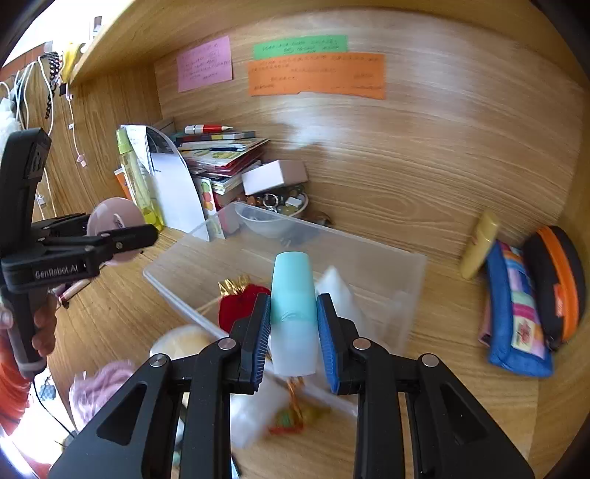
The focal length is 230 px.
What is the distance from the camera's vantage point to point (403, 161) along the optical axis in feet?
0.863

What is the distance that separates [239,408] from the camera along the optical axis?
4.70 inches

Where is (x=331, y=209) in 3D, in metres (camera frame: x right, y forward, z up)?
(0.065, 0.361, 0.058)

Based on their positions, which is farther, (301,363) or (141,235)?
(141,235)

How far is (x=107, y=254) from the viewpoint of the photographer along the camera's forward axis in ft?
0.382

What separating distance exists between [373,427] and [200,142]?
392 mm

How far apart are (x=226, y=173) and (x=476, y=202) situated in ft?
1.159

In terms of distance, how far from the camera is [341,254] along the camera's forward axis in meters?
0.253

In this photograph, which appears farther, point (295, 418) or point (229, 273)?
point (229, 273)

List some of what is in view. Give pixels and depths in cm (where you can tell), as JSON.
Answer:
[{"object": "clear bin", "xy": [369, 254]}, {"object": "teal tube", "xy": [293, 310], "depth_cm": 10.7}]

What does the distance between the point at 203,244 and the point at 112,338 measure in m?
0.190

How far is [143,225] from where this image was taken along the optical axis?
15.2 centimetres

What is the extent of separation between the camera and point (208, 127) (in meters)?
0.331

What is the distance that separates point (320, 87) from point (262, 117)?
0.111m

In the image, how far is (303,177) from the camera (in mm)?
334

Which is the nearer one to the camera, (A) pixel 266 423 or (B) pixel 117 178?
(A) pixel 266 423

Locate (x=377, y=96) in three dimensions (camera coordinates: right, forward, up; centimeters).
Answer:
(10.8, 22.6, 18.7)

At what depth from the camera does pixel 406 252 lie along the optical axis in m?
0.208
